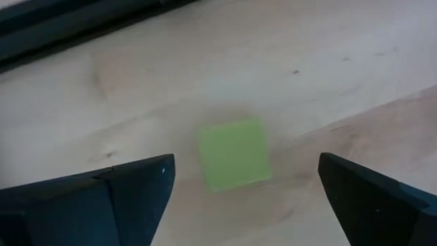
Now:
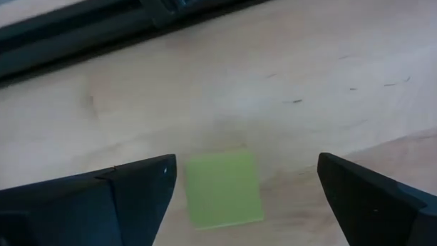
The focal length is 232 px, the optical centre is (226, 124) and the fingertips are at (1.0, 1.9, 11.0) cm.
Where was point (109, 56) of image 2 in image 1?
[113, 35]
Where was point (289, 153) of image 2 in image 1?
[292, 120]
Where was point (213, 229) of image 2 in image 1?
[224, 191]
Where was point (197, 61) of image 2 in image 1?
[198, 38]
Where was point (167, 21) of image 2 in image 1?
out of view
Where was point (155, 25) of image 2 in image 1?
[160, 1]
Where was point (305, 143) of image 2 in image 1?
[305, 110]
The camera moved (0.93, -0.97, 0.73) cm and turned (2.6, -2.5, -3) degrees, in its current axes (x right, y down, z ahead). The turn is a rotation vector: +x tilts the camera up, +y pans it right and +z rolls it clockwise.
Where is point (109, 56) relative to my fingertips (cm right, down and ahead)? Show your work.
In image 1: (113, 35)
Lens distortion: small
Without the rotation = (113, 35) rotated by (-2.6, 2.5, 3) degrees = (131, 43)
Parallax in x = 131 − 109 = 22 px
Pixels from centre = 131 − 226 = -95 px
Depth = (focal length × move right − pixels from centre × move ahead) / parallax = (232 × 0.93 − (-95) × 0.73) / 22 = (215.76 − (-69.35)) / 22 = 285.11 / 22 = 13.0 cm
Right of the camera = (x − centre x) × depth / focal length = (109 − 226) × 13.0 / 232 = -6.6 cm
Down from the camera = (y − centre y) × depth / focal length = (56 − 124) × 13.0 / 232 = -3.8 cm
From the fingertips = (right, down, depth) − fingertips = (-6.6, -3.8, 13.0) − (1.0, 1.9, 11.0) = (-7.6, -5.7, 2.0) cm
Would the fingertips close on that exact spot? no
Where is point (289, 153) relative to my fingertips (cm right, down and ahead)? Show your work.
In image 1: (292, 120)
Lens distortion: small
Without the rotation = (292, 120) rotated by (-2.6, 2.5, 3) degrees = (303, 134)
Parallax in y = 134 − 153 = -19 px
Pixels from centre = 134 − 124 = 10 px
Depth = (focal length × move down − pixels from centre × move ahead) / parallax = (232 × (-0.97) − 10 × 0.73) / (-19) = (-225.04 − 7.3) / (-19) = -232.34 / (-19) = 12.2 cm
Right of the camera = (x − centre x) × depth / focal length = (289 − 226) × 12.2 / 232 = 3.3 cm
Down from the camera = (y − centre y) × depth / focal length = (153 − 124) × 12.2 / 232 = 1.5 cm
From the fingertips = (right, down, depth) − fingertips = (3.3, 1.5, 12.2) − (1.0, 1.9, 11.0) = (2.3, -0.4, 1.2) cm
Would the fingertips close on that exact spot? maybe
